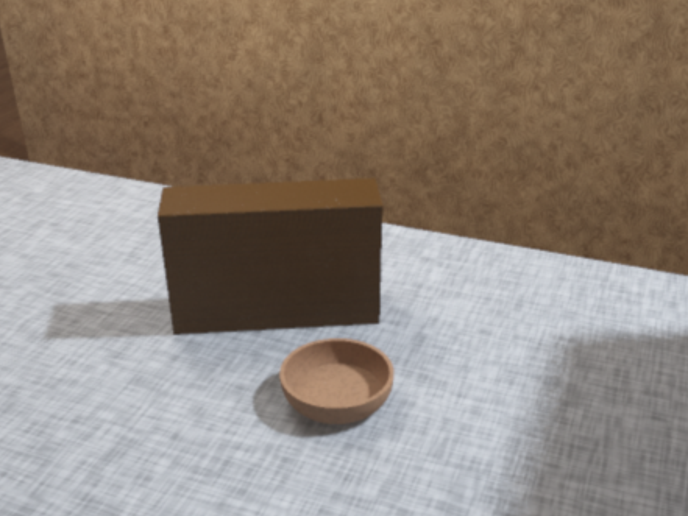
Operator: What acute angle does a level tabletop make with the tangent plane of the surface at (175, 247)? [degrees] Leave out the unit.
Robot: 90
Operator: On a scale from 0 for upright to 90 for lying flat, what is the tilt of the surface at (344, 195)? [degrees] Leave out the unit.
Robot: 90
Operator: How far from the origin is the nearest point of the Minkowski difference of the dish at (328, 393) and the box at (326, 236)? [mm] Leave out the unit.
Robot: 56
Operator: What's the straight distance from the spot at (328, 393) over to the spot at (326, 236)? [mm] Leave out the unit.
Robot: 138
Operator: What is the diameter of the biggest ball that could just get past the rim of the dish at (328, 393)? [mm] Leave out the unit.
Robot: 86
